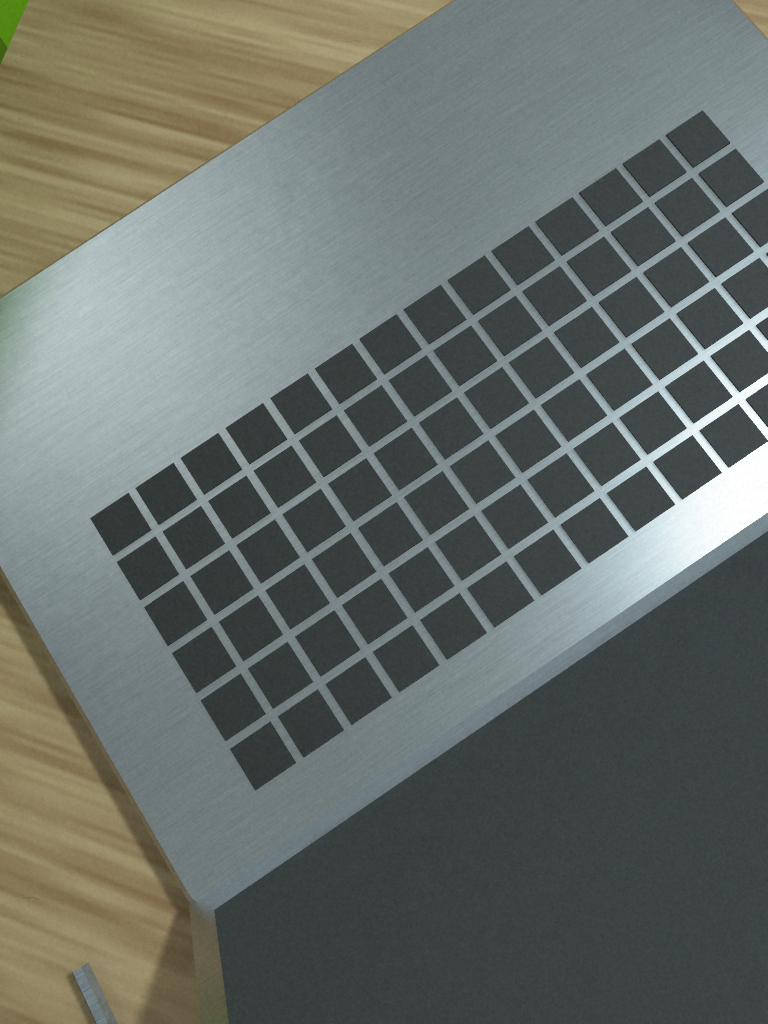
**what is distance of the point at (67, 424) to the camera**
39 cm.

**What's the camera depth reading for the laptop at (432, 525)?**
36 cm.

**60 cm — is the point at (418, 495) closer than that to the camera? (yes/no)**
Yes.

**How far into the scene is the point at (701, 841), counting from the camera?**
26 cm.

